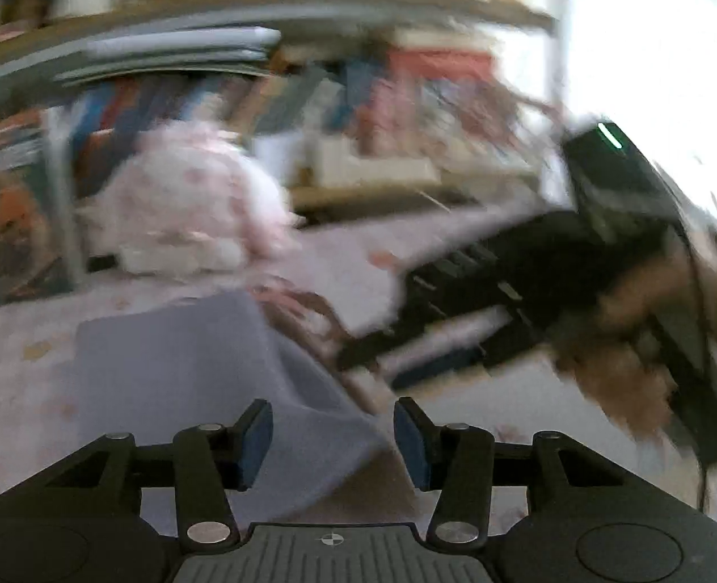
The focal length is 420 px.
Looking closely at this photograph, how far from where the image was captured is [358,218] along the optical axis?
551mm

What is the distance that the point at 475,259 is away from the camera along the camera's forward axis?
17.7cm

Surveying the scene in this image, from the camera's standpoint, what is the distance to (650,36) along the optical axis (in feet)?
2.380

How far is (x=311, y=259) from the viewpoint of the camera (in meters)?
0.433

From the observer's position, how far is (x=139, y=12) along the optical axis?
361mm

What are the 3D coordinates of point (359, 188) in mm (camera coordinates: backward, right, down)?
(-557, 2, -138)

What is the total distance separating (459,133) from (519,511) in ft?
1.806

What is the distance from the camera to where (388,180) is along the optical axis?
0.577 metres

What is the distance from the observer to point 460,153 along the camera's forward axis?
608 millimetres

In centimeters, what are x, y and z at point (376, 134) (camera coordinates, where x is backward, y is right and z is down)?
(-57.1, 2.7, -22.1)

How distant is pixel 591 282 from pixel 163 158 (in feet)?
1.326

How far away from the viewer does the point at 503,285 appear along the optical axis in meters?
0.177

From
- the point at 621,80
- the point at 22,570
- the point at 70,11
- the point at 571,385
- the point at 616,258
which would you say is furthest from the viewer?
the point at 621,80

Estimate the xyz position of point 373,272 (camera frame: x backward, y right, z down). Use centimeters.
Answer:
(-40.8, 1.5, -1.8)

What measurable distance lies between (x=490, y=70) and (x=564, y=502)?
0.661 meters

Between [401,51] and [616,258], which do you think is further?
[401,51]

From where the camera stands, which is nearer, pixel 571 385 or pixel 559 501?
pixel 559 501

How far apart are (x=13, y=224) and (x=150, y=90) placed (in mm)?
245

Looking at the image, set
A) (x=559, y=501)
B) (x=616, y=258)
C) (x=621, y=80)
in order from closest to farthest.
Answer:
(x=559, y=501) → (x=616, y=258) → (x=621, y=80)

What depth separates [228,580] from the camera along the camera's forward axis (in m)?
0.046

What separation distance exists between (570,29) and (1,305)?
3.007ft

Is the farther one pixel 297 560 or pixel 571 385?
pixel 571 385

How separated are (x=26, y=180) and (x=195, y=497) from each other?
0.490 meters
